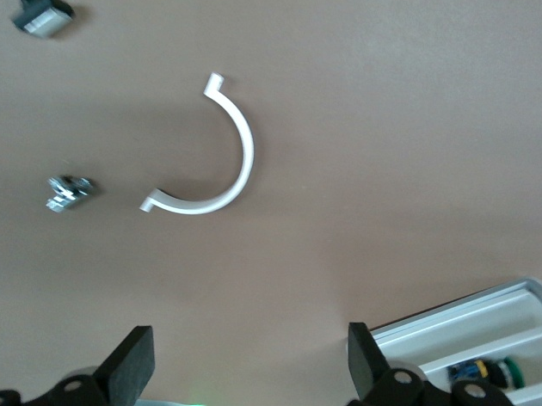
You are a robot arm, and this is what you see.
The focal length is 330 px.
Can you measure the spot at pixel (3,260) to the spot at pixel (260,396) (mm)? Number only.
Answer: 458
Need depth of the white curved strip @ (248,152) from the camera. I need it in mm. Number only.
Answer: 399
